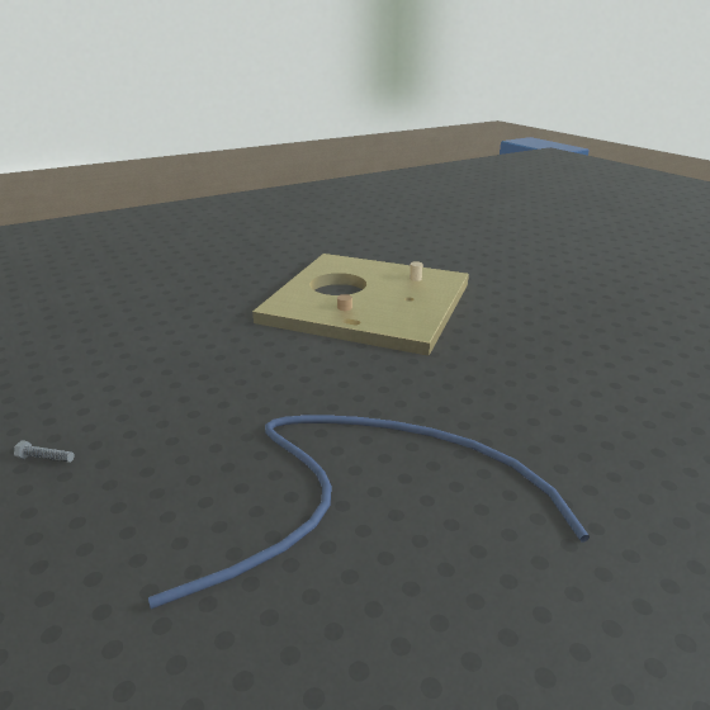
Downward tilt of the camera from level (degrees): 30
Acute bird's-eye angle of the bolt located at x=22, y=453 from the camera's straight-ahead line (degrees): 78
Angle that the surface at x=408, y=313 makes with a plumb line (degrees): 90
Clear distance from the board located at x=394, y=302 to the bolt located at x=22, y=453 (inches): 6
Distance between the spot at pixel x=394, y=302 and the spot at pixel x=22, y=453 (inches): 10
